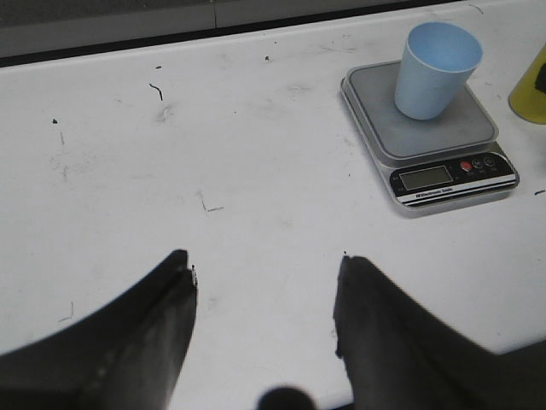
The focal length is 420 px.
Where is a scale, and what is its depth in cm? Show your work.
Location: (444, 162)
Edges: (373, 159), (482, 107)
Apparent size = √((482 - 373)² + (159 - 107)²) = 121 px
Real size ≈ 14.6 cm
Depth = focal length · real size / apparent size = 420 · 14.6 / 121 = 50.7 cm
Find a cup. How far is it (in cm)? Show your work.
Location: (442, 55)
Edges: (404, 50), (459, 89)
Apparent size = √((459 - 404)² + (89 - 50)²) = 67 px
Real size ≈ 7.0 cm
Depth = focal length · real size / apparent size = 420 · 7.0 / 67 = 43.9 cm
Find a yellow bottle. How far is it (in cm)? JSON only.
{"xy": [527, 97], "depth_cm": 52.3}
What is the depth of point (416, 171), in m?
0.456
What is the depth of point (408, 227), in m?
0.442
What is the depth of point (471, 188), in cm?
44.8
